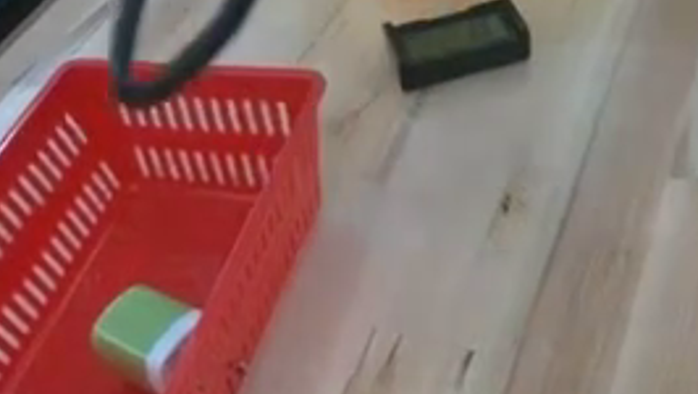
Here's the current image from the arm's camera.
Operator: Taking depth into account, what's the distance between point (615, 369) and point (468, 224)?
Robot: ~9 cm
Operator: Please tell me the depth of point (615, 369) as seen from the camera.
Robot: ~27 cm
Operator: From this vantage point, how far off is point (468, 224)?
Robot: ~33 cm
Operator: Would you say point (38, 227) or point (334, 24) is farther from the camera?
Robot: point (334, 24)
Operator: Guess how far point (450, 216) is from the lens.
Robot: ~34 cm
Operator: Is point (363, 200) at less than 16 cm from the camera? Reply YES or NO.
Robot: NO
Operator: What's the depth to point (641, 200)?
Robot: ~32 cm
